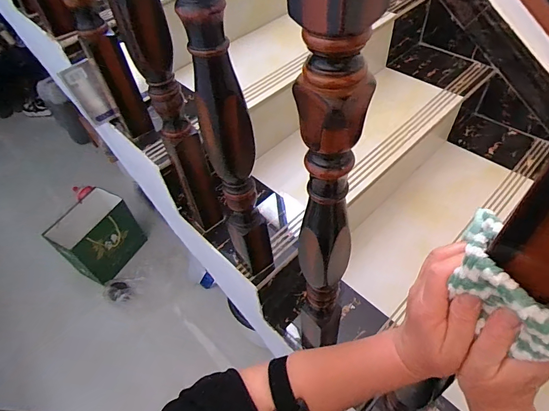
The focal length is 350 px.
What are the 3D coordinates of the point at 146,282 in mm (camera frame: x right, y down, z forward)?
(-529, 319, 1461)

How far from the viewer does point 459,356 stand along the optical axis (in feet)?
0.93

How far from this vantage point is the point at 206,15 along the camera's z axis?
0.35 metres

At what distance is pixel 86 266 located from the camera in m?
1.44

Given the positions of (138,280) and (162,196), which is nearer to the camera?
(162,196)

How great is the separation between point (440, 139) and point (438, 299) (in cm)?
89.3

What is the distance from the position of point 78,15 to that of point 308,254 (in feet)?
1.79

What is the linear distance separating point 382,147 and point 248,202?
1.497 ft

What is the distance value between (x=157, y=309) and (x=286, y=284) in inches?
33.60

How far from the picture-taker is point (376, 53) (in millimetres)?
1024

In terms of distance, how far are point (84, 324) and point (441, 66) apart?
5.024 ft

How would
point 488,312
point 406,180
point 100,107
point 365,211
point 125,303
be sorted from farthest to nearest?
point 125,303
point 406,180
point 365,211
point 100,107
point 488,312

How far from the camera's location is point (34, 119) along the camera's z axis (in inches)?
88.62

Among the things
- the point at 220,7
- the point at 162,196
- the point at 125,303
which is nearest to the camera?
the point at 220,7

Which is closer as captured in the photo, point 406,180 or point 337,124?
point 337,124

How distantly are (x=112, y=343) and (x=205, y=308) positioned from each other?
1.275ft

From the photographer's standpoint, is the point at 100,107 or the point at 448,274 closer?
the point at 448,274

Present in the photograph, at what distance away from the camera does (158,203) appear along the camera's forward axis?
1145mm

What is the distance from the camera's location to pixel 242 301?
3.529 ft

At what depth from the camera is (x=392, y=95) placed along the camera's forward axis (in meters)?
1.09

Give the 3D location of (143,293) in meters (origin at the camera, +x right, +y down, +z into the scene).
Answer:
(-0.539, 0.365, 1.456)

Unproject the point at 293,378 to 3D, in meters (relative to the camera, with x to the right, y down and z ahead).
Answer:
(0.018, 0.169, 0.344)

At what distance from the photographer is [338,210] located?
40.2 cm
